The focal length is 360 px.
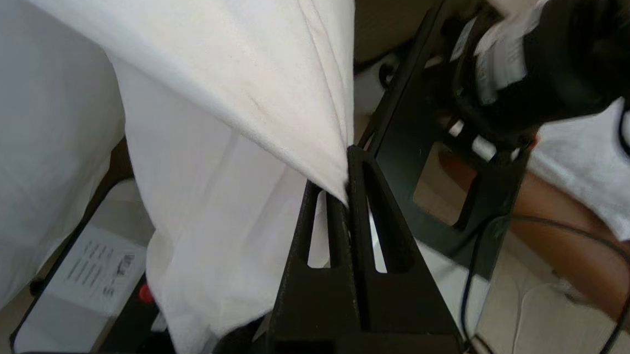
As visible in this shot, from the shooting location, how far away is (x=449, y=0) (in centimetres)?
32.8

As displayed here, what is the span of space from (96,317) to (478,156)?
0.586 meters

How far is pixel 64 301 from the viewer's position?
528 millimetres

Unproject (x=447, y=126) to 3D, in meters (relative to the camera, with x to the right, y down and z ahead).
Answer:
(0.116, -0.044, 0.315)

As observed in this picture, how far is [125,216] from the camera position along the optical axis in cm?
55.5

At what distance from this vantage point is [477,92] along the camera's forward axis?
28.6 cm

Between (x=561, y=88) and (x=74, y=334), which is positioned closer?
(x=561, y=88)

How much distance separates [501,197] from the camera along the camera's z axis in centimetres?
32.9

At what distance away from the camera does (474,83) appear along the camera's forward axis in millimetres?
286

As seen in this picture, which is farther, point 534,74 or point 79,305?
point 79,305

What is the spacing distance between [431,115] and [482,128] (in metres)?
0.044

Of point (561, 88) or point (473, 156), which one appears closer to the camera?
point (561, 88)

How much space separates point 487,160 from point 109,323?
1.920 feet

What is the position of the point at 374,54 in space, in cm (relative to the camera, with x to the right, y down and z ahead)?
(13.8, -28.3, 82.3)

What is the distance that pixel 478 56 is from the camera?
0.285m

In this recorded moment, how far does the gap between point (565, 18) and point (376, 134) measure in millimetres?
144

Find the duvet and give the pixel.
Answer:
(234, 73)

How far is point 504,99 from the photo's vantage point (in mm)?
269
